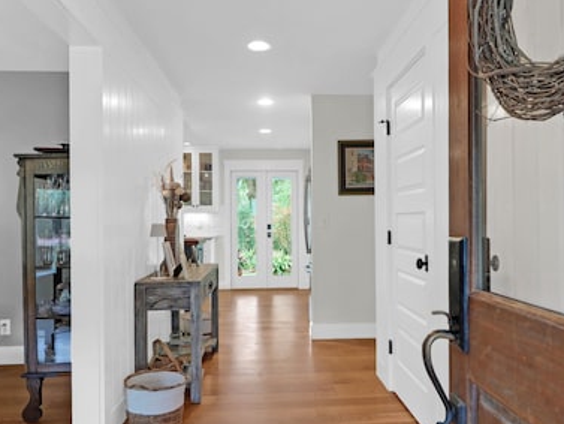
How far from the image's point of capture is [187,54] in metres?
3.22

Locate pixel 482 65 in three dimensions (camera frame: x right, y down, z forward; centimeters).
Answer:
(34, -24, 73)

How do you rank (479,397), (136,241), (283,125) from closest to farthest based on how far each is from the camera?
(479,397) < (136,241) < (283,125)

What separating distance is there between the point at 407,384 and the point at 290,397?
759 millimetres

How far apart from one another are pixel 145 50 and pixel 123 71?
19.2 inches

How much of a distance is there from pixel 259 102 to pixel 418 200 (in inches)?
102

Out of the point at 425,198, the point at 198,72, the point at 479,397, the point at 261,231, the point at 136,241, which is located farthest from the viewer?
the point at 261,231

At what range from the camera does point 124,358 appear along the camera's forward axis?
262cm

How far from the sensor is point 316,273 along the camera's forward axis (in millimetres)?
4241

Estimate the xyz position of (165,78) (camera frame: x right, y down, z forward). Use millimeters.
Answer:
(-949, -1085, 3707)

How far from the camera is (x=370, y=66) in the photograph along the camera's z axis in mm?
3432

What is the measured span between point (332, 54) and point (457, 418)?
111 inches

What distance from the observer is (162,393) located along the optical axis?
237 centimetres

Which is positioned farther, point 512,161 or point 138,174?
point 138,174

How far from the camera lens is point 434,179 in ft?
7.13

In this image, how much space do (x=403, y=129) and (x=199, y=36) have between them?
1.43 metres

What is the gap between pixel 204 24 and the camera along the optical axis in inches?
107

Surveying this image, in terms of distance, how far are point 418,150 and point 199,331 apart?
5.71ft

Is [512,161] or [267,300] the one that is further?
[267,300]

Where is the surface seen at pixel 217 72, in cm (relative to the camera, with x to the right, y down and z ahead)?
(-51, -111, 360)

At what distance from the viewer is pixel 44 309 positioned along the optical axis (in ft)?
8.68

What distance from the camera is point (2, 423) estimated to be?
2.55 metres
